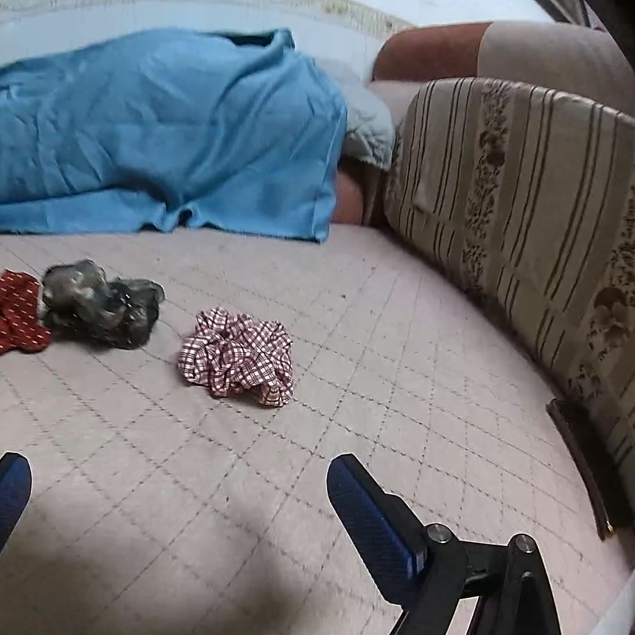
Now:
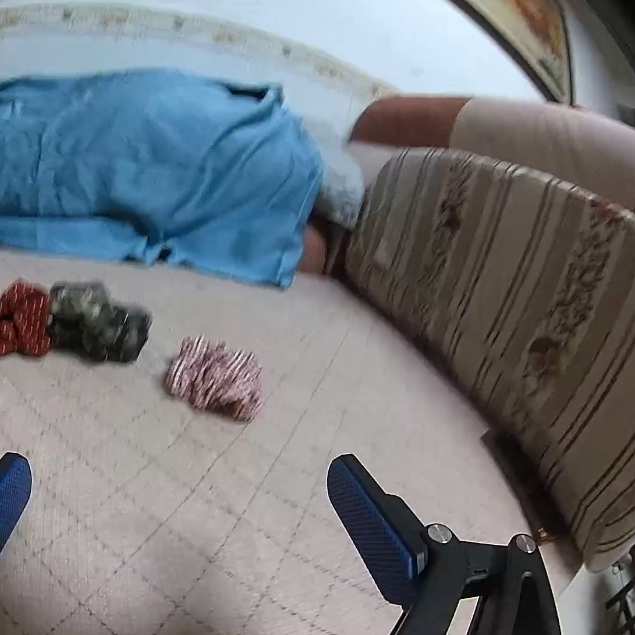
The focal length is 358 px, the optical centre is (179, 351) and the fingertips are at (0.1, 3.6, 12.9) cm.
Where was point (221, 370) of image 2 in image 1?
[240, 349]
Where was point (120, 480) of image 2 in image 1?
[119, 493]
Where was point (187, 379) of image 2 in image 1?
[201, 363]
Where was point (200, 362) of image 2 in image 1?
[216, 342]
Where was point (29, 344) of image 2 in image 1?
[25, 339]
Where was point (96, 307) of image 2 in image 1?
[88, 290]
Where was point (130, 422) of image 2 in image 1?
[137, 418]
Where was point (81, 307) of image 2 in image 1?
[72, 291]
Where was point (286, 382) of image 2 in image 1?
[323, 354]
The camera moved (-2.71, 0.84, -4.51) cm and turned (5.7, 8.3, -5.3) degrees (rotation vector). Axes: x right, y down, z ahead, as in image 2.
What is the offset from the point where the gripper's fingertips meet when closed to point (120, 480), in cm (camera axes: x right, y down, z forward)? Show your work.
Same point in image 1: (119, 493)
Lens distortion: small
Corrected for the turn = (119, 493) rotated by (-5.7, -8.3, 5.3) degrees = (44, 533)
Parallax in x = 44 - 120 = -76 px
Pixels from centre = 44 - 179 = -135 px
Depth = (focal length * move right - pixels from centre * move ahead) / parallax = (358 * (-2.71) - (-135) * (-4.51)) / (-76) = (-970.18 - 608.85) / (-76) = -1579.03 / (-76) = 20.8 cm
Right of the camera ~ -3.7 cm
Down from the camera ~ 8.0 cm
From the fingertips = (right, down, depth) - fingertips = (-3.7, 8.0, 20.8) - (0.1, 3.6, 12.9) = (-3.8, 4.4, 7.9) cm
Between the fingers? no
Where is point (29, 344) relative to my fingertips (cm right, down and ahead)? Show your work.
Same point in image 1: (25, 339)
Lens distortion: small
Corrected for the turn = (25, 339) rotated by (-5.7, -8.3, 5.3) degrees = (-41, 357)
Parallax in x = -41 - 29 = -70 px
Pixels from centre = -41 - 179 = -220 px
Depth = (focal length * move right - pixels from centre * move ahead) / parallax = (358 * (-2.71) - (-220) * (-4.51)) / (-70) = (-970.18 - 992.2) / (-70) = -1962.38 / (-70) = 28.0 cm
Right of the camera ~ -12.6 cm
Down from the camera ~ -0.6 cm
From the fingertips = (right, down, depth) - fingertips = (-12.6, -0.6, 28.0) - (0.1, 3.6, 12.9) = (-12.7, -4.2, 15.1) cm
Between the fingers? no
